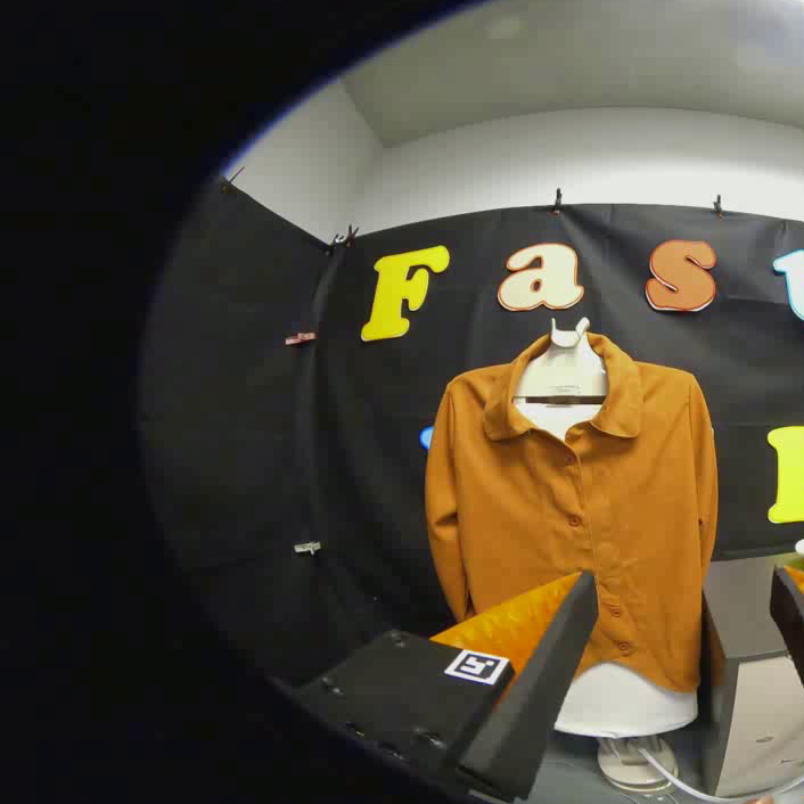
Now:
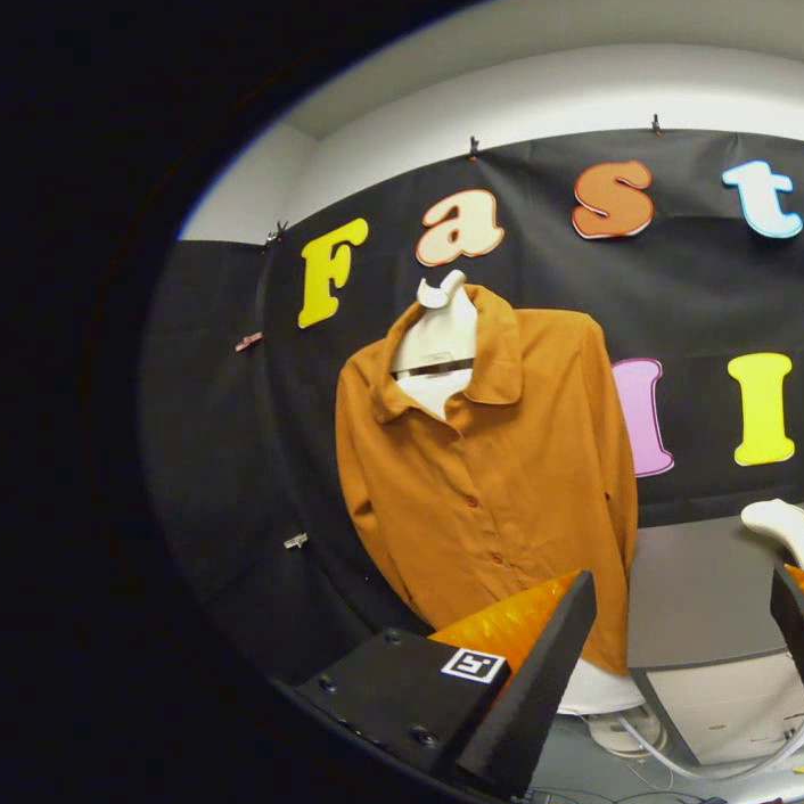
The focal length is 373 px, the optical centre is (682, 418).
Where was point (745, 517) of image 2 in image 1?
[799, 549]
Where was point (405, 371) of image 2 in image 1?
[523, 398]
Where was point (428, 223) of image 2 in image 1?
[512, 268]
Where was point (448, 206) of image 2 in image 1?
[532, 255]
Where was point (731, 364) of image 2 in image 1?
[770, 435]
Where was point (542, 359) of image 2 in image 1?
[659, 404]
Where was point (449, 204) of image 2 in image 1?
[533, 253]
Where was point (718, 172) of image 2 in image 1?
[769, 259]
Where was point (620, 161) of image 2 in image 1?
[690, 239]
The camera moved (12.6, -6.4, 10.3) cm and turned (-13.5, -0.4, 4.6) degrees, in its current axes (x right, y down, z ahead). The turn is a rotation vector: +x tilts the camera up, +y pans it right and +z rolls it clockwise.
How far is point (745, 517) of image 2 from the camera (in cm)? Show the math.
Same point in image 1: (799, 549)
Lens distortion: too large to triangulate
Estimated depth ≈ 51.3 cm
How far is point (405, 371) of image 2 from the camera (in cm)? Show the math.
Same point in image 1: (523, 398)
Lens distortion: too large to triangulate
Estimated depth ≈ 38.7 cm
